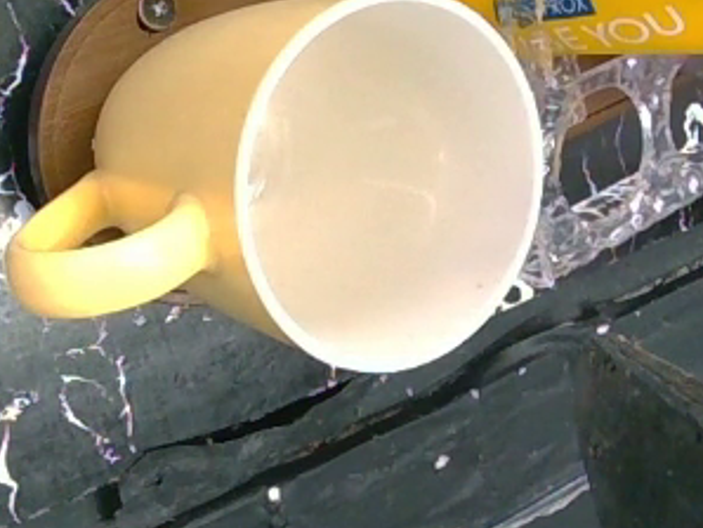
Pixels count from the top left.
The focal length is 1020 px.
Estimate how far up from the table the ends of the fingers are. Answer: approx. 17.3 centimeters
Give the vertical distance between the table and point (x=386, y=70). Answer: approx. 11.1 centimeters
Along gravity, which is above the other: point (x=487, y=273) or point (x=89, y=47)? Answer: point (x=487, y=273)
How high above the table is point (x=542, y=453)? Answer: approx. 0.0 centimeters
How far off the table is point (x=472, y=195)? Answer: approx. 11.8 centimeters
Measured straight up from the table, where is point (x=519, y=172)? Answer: approx. 12.7 centimeters
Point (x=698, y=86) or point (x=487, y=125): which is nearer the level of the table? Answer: point (x=698, y=86)
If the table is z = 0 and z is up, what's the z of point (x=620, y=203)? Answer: approx. 10.4 centimeters
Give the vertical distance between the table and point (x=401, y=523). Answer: approx. 0.0 centimeters
